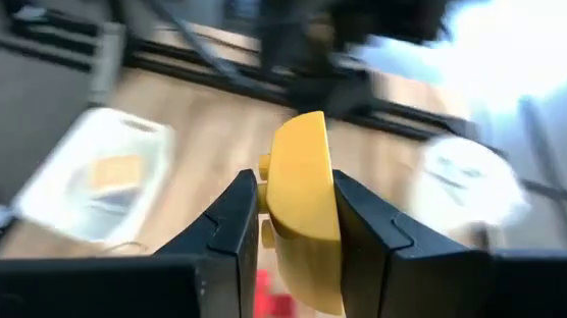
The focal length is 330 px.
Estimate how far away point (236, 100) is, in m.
0.688
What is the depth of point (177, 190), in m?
0.554
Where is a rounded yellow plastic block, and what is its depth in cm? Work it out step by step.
Location: (302, 209)
Endpoints: (271, 220), (336, 212)
Span in pixels = sqrt((336 - 271)^2 + (220 - 212)^2) = 65 px
Physical span ≈ 1.7 cm
Depth = focal length * physical span / span in pixels = 330 * 1.7 / 65 = 8.6 cm
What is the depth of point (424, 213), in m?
0.551
